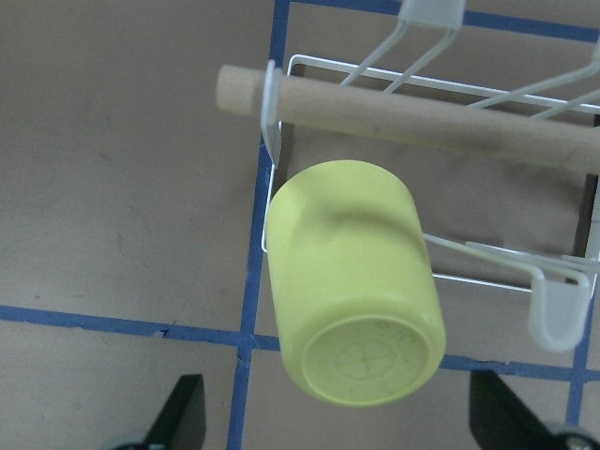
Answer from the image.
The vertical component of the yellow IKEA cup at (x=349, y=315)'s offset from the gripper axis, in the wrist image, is three centimetres up.
